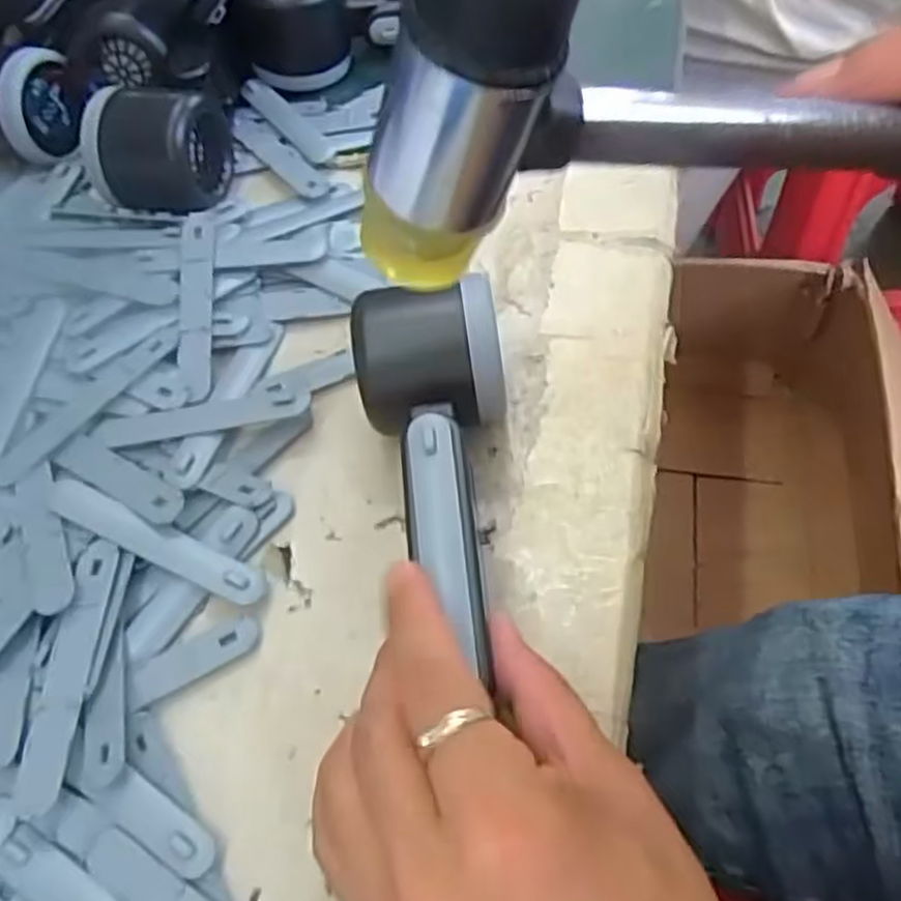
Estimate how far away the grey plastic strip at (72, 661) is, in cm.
28.2
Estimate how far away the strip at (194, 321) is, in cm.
36.2
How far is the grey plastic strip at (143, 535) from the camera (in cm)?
30.6
